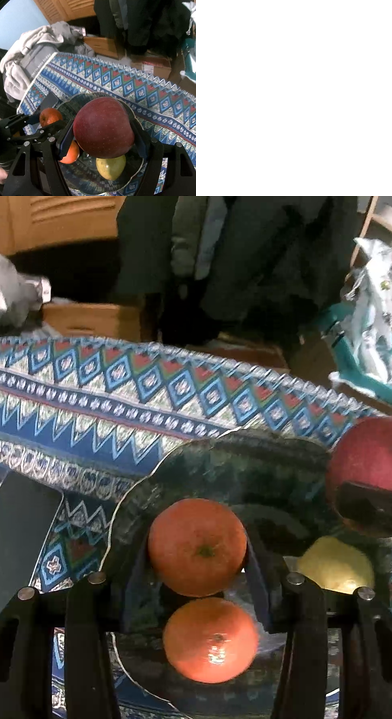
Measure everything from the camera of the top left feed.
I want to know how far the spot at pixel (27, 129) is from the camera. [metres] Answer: The camera is 0.286 m from the spot at pixel (27, 129).
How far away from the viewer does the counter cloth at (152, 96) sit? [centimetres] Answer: Depth: 20.5 cm.
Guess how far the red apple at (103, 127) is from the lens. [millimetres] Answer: 81 mm, roughly.
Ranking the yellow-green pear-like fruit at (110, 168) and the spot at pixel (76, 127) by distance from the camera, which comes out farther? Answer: It would be the yellow-green pear-like fruit at (110, 168).
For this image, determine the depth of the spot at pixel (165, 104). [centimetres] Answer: Looks like 18.1 cm.
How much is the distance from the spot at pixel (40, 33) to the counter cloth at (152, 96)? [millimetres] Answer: Best guess: 587 mm.
